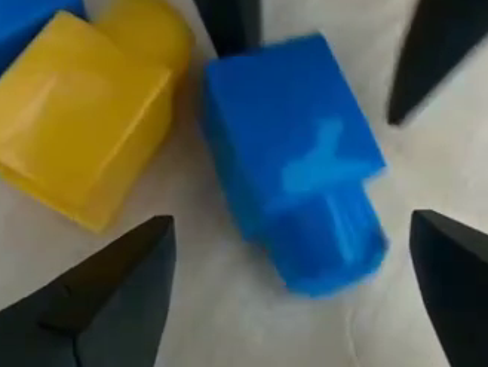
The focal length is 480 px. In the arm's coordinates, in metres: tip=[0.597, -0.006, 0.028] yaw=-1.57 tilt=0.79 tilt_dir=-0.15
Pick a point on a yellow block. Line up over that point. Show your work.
Yellow block: pixel (68, 112)
Spot straight below the gripper: (288, 232)
Offset right in the image ~ -0.050 m
Offset up in the image ~ 0.021 m
Image right, in the arm's axes = (cos(yaw), sin(yaw)) = (cos(-1.57), sin(-1.57)) = (0.001, -1.000)
Image up, in the arm's axes = (-sin(yaw), cos(yaw)) = (1.000, 0.001)
Move = offset right * image right + offset up * image up = -0.050 * (0.001, -1.000) + 0.021 * (1.000, 0.001) = (0.021, 0.050) m
Goal = tip + move = (0.597, -0.006) + (0.021, 0.050) = (0.618, 0.044) m
Distance to move = sqrt(0.021**2 + 0.050**2) = 0.054 m
Lined up before moving (within 0.02 m)? 0.054 >= 0.02, so no
